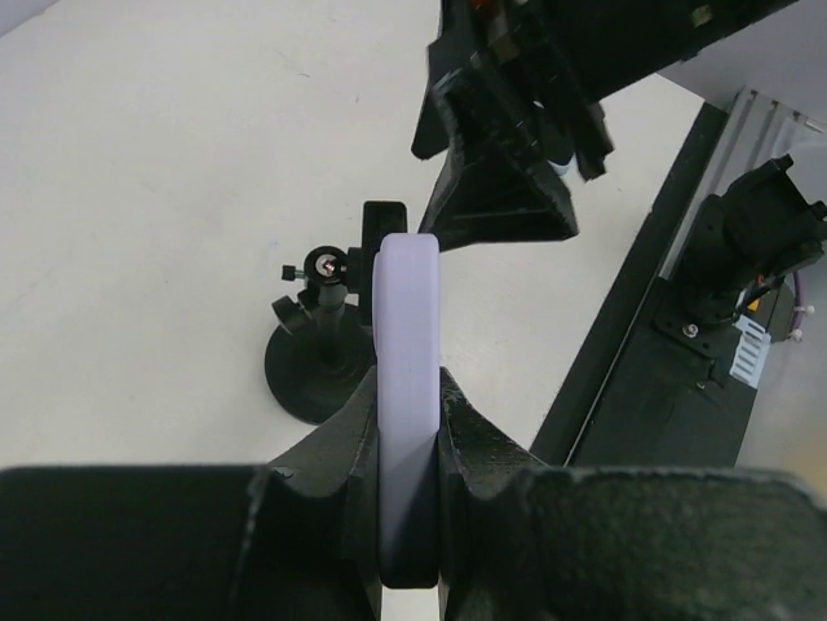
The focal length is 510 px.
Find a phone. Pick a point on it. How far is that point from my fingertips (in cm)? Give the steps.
Where the fingertips would meet: pixel (410, 377), depth ≈ 14.9 cm
Phone: pixel (408, 324), depth ≈ 10.3 cm
Forward = object depth − fingertip depth = 10.3 − 14.9 = -4.6 cm
Right of the fingertips ≈ 0.0 cm
Down from the fingertips ≈ -1.6 cm
Distance = √(forward² + right² + down²) = √((-4.6)² + 0.0² + (-1.6)²) = 4.9 cm
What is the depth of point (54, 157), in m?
0.490
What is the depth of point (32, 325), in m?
0.425
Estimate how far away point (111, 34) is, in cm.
56.1
